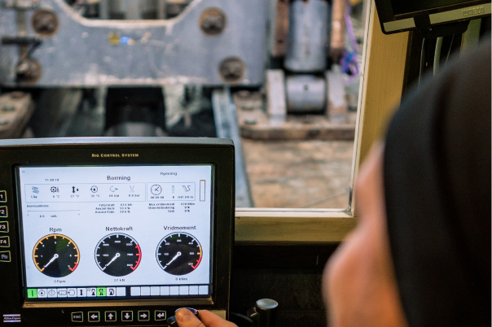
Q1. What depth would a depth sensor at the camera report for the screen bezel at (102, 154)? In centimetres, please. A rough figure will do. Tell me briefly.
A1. The screen bezel at (102, 154) is at a depth of 121cm.

